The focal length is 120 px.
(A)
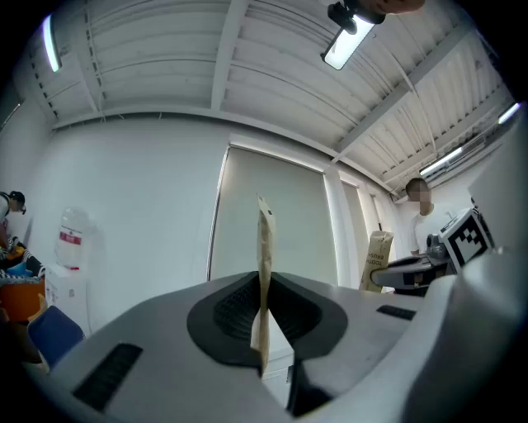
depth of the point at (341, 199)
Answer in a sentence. From where the picture was taken, the point at (341, 199) is about 5.4 feet away.
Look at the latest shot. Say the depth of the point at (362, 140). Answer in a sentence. The depth of the point at (362, 140) is 4.7 feet.
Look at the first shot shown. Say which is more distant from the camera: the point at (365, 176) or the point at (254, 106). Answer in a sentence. From the camera's viewpoint, the farther of the point at (365, 176) and the point at (254, 106) is the point at (365, 176).
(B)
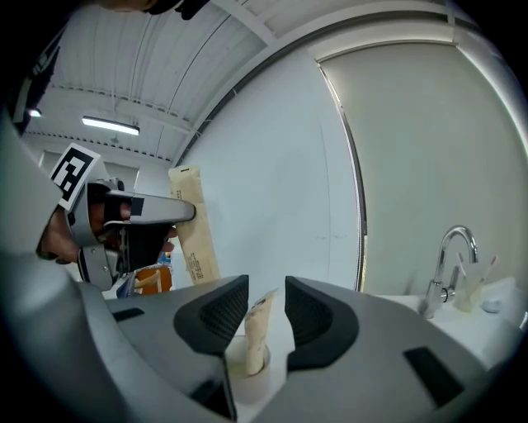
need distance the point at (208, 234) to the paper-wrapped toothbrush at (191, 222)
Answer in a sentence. The paper-wrapped toothbrush at (191, 222) lies at a distance from the point at (208, 234) of about 0.1 feet.
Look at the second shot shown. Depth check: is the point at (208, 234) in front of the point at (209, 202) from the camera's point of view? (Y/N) Y
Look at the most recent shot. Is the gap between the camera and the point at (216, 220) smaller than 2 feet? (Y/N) N
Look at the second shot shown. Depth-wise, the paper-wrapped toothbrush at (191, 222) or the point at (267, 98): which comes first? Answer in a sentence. The nearer to the camera, of the paper-wrapped toothbrush at (191, 222) and the point at (267, 98), is the paper-wrapped toothbrush at (191, 222).
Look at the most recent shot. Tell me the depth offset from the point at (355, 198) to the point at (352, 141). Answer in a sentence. How much farther the point at (352, 141) is than the point at (355, 198) from the camera: 0.4 feet.
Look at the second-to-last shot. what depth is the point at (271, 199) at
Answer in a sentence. The distance from the camera to the point at (271, 199) is 4.7 feet.
